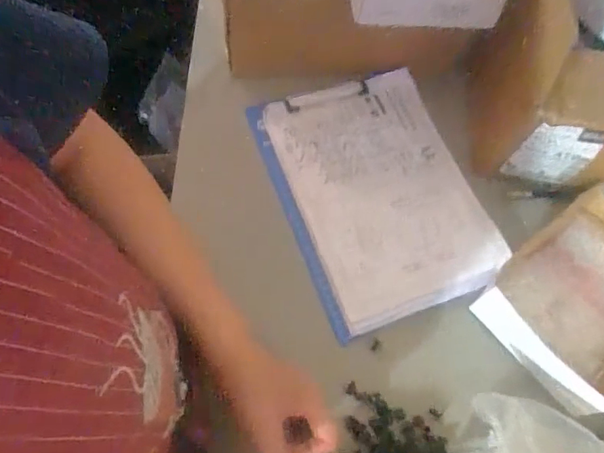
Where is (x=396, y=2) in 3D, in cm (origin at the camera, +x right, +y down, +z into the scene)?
(9.1, -21.6, 45.4)

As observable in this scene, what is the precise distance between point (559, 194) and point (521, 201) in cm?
4.3

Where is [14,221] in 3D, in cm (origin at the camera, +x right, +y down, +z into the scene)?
(-11.9, -0.2, 19.6)

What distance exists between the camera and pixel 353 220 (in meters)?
0.55

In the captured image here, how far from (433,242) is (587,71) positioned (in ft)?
0.87

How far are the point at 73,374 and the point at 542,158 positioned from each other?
20.35 inches

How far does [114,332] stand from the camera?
0.24 meters

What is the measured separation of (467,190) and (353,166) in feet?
0.46

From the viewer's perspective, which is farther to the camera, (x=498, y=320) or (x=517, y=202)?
(x=517, y=202)

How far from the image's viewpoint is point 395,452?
46.4 centimetres

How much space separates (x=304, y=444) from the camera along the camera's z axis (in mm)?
393

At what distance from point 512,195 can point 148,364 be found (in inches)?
19.25

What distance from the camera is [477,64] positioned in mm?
599

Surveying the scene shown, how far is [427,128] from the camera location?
598mm

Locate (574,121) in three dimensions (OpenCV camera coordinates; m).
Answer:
(0.282, -0.109, 0.486)

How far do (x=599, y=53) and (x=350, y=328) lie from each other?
0.42 m

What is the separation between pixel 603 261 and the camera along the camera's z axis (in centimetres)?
55.6

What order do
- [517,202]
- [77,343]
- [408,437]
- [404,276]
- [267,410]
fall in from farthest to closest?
[517,202]
[404,276]
[408,437]
[267,410]
[77,343]

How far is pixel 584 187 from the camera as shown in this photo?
560 millimetres

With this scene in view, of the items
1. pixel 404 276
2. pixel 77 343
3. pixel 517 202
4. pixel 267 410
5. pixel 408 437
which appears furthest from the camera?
pixel 517 202

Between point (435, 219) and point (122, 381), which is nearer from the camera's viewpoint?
point (122, 381)

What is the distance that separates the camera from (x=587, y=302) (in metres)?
0.53

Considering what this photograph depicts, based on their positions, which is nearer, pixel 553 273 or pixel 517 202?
pixel 553 273
